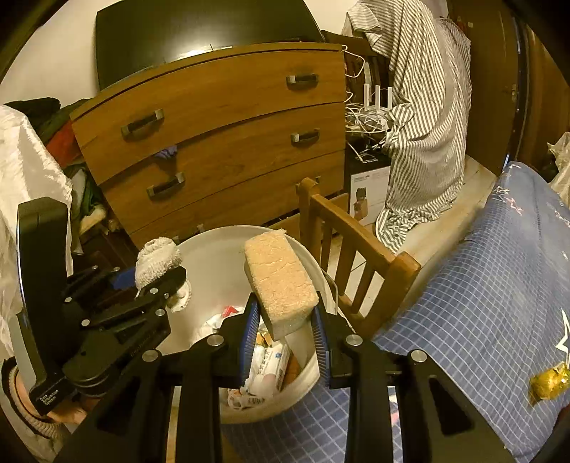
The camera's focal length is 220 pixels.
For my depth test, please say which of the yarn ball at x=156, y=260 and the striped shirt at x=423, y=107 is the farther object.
The striped shirt.
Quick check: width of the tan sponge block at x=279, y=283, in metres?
0.028 m.
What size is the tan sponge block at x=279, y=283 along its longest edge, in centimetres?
5.7 cm.
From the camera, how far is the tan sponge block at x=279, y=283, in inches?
4.2 in.
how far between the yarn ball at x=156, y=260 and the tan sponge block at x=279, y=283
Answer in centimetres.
11.7 cm.
